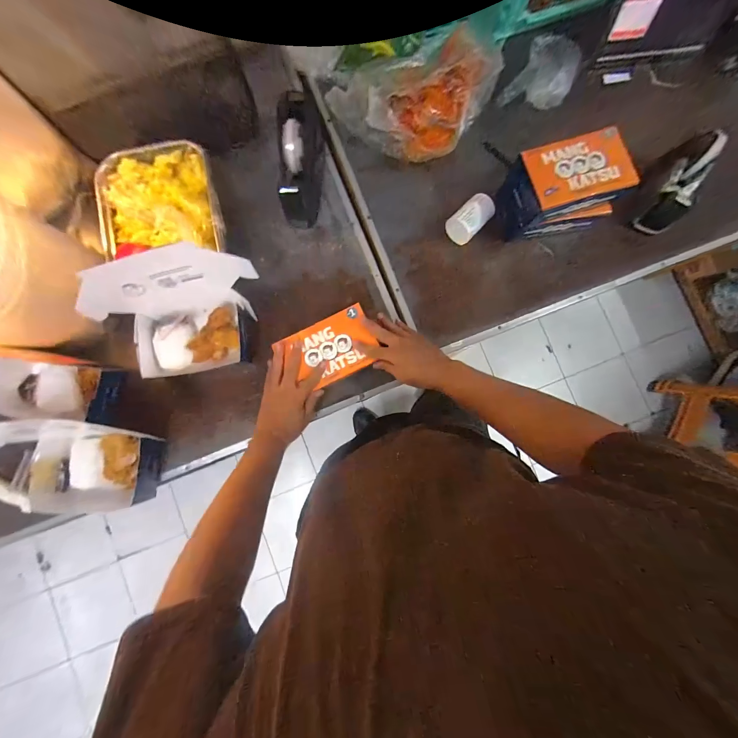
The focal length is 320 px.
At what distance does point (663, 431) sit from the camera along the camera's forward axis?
1.265m

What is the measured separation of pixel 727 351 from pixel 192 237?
1.999 metres

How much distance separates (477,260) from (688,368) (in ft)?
4.352

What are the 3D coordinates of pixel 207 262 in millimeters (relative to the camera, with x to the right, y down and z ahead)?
(-268, -176, 526)

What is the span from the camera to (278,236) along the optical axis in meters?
0.641

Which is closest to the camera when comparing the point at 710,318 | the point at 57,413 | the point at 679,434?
the point at 57,413

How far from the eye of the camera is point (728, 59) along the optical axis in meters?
0.655

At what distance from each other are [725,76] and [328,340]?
100.2 cm

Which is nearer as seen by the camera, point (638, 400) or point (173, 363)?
point (173, 363)

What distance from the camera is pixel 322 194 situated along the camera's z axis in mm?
645

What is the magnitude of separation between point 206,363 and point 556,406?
23.52 inches

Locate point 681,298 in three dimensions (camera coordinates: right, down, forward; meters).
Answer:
(1.427, -0.322, 1.449)

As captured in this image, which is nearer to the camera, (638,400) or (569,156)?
(569,156)

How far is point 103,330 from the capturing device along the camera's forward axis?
1.985 feet

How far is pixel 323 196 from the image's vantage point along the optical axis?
645mm

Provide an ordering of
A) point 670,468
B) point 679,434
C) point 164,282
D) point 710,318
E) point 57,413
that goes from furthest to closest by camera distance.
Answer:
point 710,318 > point 679,434 > point 57,413 > point 164,282 > point 670,468

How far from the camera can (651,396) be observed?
4.583 feet

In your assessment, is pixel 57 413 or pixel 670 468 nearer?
pixel 670 468

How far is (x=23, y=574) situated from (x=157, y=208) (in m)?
1.756

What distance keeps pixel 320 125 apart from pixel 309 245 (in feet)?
0.831

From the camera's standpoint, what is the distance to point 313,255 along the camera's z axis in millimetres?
638

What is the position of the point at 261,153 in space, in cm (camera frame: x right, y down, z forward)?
(-22.6, -45.3, 66.7)

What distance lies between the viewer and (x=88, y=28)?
23.75 inches
